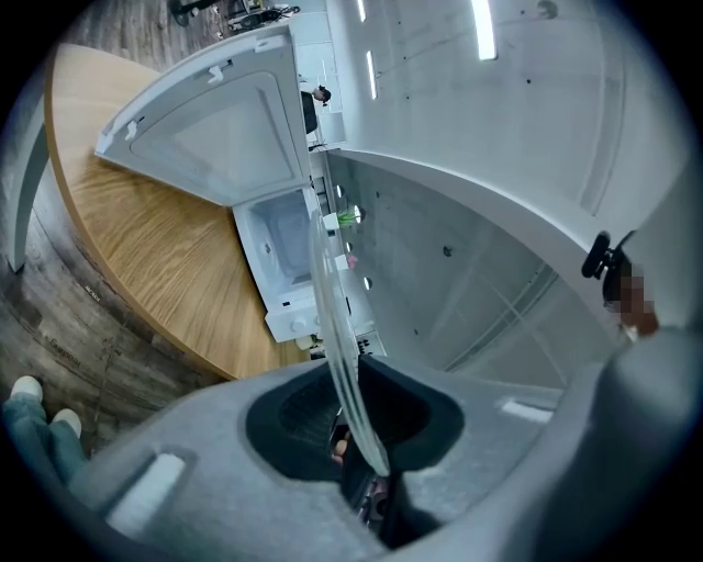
At what distance from the camera does the point at (215, 177) appear (centimetres)?
Seen from the camera, the point at (215, 177) lies at a depth of 22.1 cm.
Estimate depth: the point at (272, 347). Use centimetres.
The distance from the camera to the point at (272, 347) comes out to 47.2 cm.
How far back from the lens is the point at (265, 344) (centimetres)?
The point at (265, 344) lies at roughly 43.2 cm from the camera.
If you measured straight from the point at (367, 398) to the point at (215, 177) with a ruler, what would you get (centimetres)?
The point at (215, 177) lies at a distance from the point at (367, 398) of about 38.3 cm.
